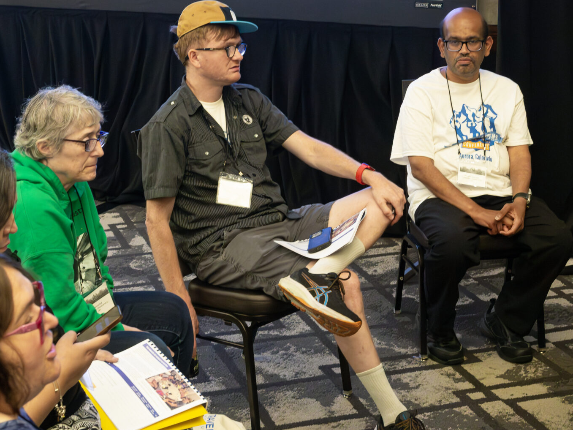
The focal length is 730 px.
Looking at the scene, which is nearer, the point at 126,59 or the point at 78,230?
the point at 78,230

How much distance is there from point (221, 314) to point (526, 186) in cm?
139

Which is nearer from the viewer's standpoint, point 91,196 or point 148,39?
point 91,196

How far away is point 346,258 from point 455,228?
62 cm

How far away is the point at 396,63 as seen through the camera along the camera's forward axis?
401cm

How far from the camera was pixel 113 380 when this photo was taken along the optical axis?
158cm

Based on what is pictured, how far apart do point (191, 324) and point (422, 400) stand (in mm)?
872

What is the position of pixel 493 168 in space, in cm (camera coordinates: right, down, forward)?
(81, -18, 289)

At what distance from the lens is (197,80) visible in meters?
2.42

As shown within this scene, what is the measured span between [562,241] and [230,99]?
4.34 ft

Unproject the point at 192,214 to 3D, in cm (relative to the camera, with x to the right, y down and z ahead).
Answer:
(-31, 0, 239)

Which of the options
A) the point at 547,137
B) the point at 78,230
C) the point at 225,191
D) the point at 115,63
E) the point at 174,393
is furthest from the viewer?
the point at 115,63

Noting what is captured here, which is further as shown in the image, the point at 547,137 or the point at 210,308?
the point at 547,137

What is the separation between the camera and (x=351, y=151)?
4209 mm

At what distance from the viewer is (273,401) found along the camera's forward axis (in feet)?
8.06

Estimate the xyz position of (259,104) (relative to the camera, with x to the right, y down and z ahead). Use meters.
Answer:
(-0.10, -0.39, 2.58)

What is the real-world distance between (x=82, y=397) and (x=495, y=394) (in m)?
1.50

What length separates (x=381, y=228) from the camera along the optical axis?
7.61ft

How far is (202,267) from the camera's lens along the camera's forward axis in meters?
2.28

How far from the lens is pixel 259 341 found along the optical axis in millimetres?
2918

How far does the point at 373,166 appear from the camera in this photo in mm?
4150

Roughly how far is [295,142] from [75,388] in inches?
52.2

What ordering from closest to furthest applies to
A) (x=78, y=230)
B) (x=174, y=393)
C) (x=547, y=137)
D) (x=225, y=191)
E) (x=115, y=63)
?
(x=174, y=393) < (x=78, y=230) < (x=225, y=191) < (x=547, y=137) < (x=115, y=63)
